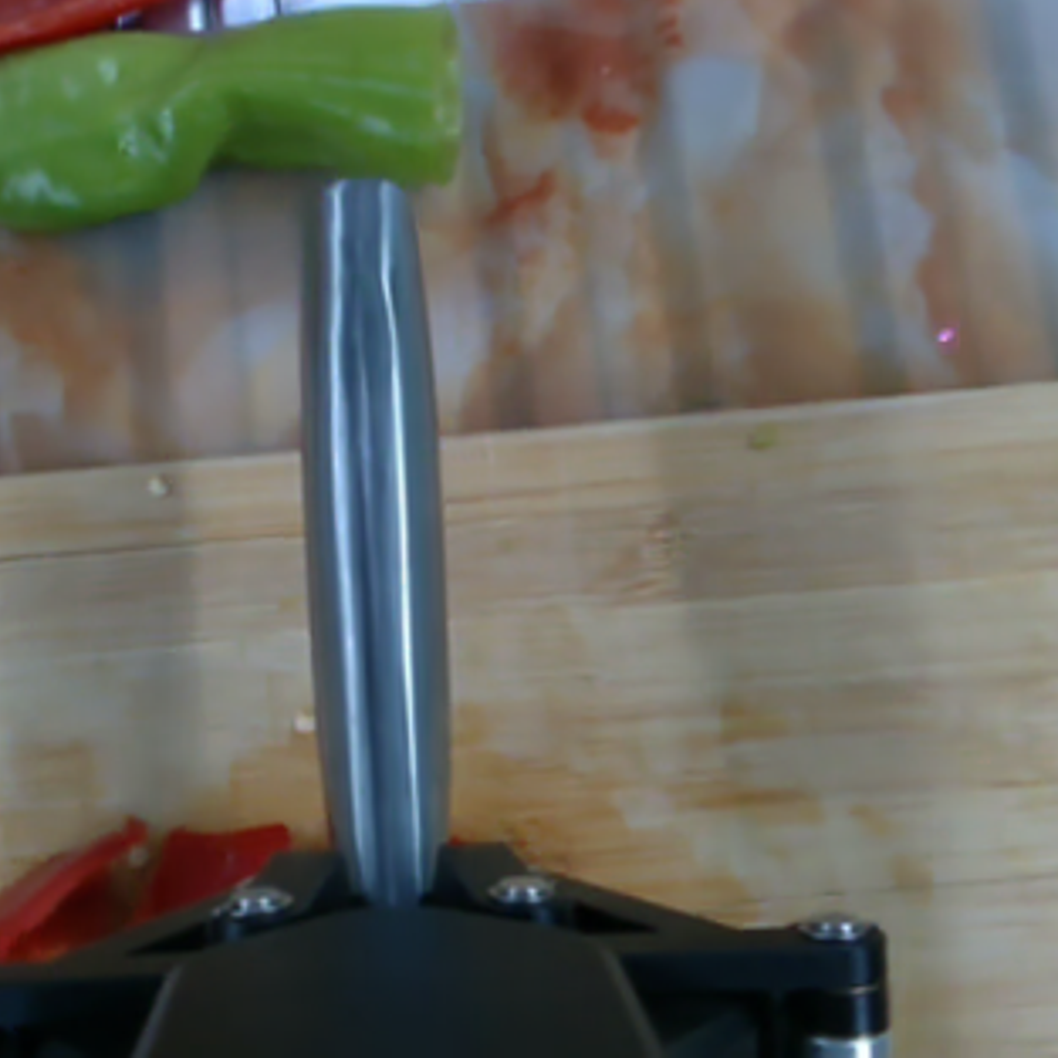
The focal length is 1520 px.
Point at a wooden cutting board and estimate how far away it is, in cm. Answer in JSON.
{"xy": [988, 667], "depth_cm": 30.3}
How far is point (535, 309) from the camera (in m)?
0.341
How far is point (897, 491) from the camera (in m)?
0.311
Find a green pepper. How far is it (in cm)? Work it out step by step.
Pixel: (65, 133)
Edge pixels: (91, 39), (113, 217)
Size in pixels = sqrt((113 - 91)^2 + (217 - 39)^2) = 179 px
Physical size ≈ 3.9 cm
Distance = focal length * physical size / size in pixels = 1520 * 3.9 / 179 = 33.1 cm
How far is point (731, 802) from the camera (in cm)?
30.1
